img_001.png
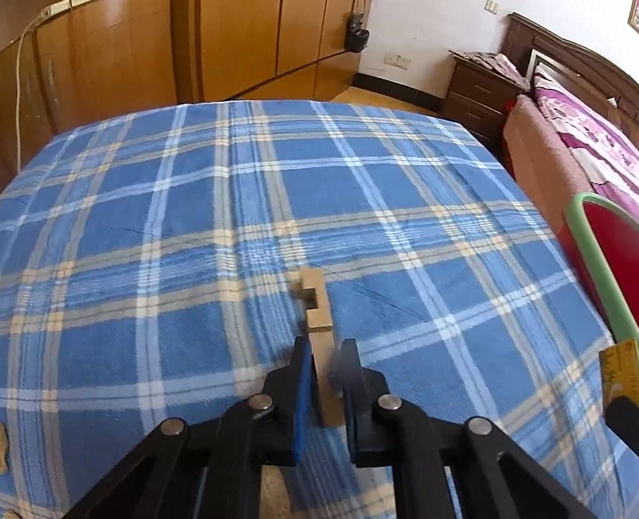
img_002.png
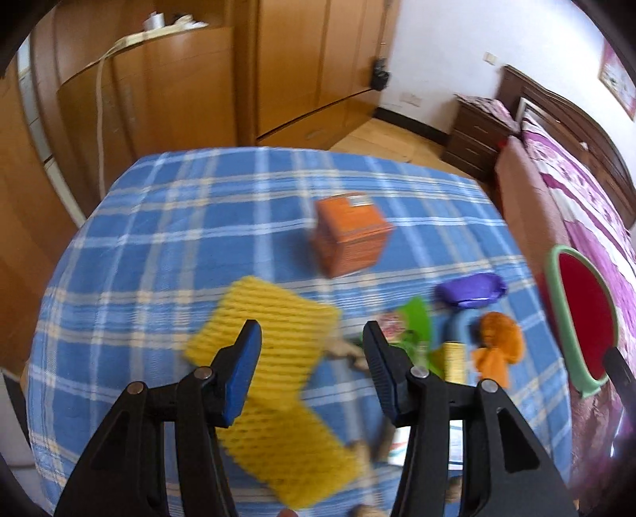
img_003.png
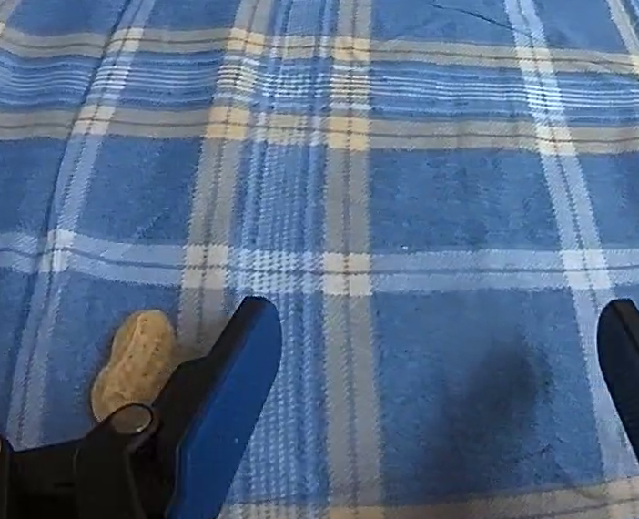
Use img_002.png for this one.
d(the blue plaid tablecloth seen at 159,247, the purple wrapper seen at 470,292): 11.2 in
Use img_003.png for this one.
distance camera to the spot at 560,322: 5.4 in
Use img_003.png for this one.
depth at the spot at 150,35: 7.4 in
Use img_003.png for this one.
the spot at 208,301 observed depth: 5.7 in
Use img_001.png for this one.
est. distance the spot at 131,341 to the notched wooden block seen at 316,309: 3.7 in
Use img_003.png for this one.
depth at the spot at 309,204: 6.2 in
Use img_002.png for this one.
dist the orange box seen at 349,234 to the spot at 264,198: 4.9 in
